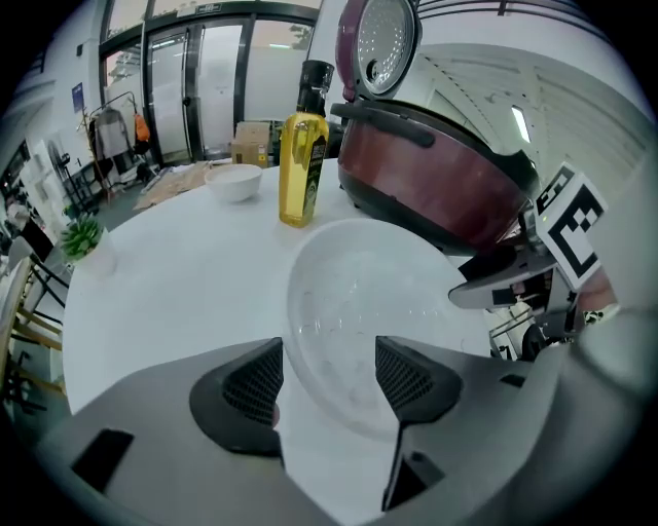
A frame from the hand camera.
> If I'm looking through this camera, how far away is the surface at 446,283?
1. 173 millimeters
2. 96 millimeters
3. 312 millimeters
1.
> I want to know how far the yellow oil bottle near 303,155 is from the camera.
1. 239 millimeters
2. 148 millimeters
2.
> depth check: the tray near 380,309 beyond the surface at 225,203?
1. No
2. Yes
1.
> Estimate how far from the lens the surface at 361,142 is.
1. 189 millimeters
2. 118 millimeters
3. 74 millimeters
1.
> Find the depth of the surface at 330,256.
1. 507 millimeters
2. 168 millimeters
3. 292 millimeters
2.
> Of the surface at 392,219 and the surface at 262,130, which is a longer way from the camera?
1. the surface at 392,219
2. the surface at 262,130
2.
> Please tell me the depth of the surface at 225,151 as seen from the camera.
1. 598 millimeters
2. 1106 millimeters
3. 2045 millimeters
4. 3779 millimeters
3.
